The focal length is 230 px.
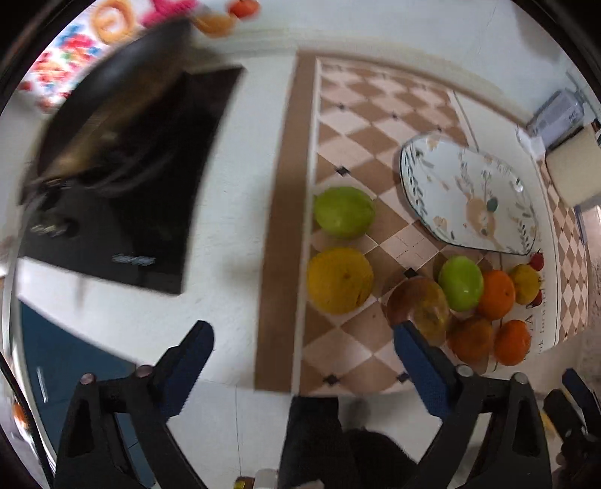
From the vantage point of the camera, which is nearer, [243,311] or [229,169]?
[243,311]

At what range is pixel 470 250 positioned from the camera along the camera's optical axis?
260 millimetres

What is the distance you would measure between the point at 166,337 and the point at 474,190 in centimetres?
48.2

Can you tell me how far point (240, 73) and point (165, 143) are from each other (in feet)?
0.743

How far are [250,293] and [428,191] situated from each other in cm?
26.3

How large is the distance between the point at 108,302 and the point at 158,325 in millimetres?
108

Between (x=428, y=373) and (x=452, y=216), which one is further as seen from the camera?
(x=452, y=216)

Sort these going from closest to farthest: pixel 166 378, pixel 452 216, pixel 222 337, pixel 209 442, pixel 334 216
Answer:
pixel 166 378 → pixel 334 216 → pixel 222 337 → pixel 452 216 → pixel 209 442

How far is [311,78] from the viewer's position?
327mm

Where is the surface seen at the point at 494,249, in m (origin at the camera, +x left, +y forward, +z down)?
(-0.260, 0.232, -0.009)

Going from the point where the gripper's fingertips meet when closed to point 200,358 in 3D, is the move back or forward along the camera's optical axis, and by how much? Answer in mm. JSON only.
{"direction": "back", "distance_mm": 39}

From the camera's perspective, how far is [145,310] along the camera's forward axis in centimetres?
24.7

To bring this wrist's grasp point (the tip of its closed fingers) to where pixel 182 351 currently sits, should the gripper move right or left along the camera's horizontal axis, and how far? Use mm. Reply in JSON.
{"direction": "left", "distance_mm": 49}

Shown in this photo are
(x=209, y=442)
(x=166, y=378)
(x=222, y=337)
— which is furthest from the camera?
(x=209, y=442)

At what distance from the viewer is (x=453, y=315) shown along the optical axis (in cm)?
23.3

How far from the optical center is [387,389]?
227 mm

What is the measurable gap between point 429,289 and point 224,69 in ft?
1.718

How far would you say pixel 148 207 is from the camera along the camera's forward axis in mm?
270

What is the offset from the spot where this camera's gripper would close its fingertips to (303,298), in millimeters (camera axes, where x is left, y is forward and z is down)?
(-1, 120, 11)

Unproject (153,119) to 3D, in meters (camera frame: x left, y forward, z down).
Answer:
(0.184, 0.203, -0.169)

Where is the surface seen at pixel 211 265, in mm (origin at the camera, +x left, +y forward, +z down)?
(108, 259, 10)

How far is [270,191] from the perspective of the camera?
10.92 inches

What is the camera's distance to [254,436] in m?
0.872

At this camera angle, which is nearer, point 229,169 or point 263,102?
point 229,169

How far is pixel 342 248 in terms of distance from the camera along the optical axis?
0.696 ft

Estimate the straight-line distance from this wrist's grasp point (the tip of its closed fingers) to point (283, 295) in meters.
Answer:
0.123

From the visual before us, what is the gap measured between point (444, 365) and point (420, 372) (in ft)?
0.042
